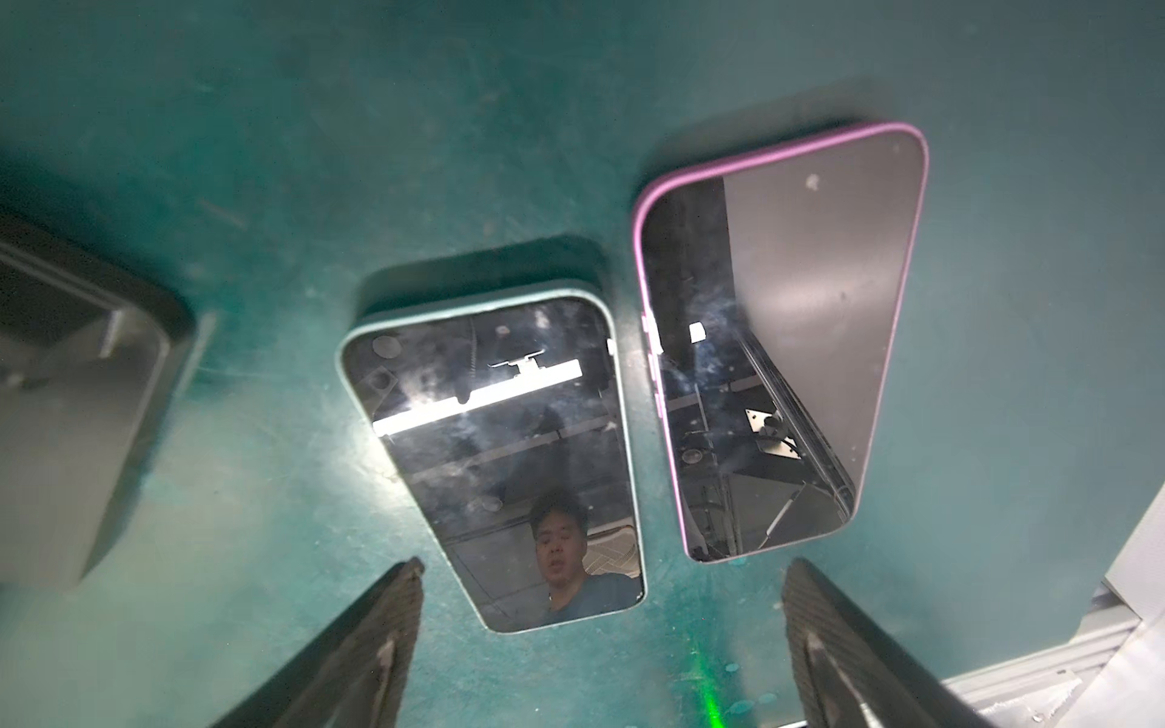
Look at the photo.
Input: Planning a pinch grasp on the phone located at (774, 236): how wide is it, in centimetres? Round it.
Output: 7 cm
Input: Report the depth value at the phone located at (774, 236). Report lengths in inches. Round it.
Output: 4 in
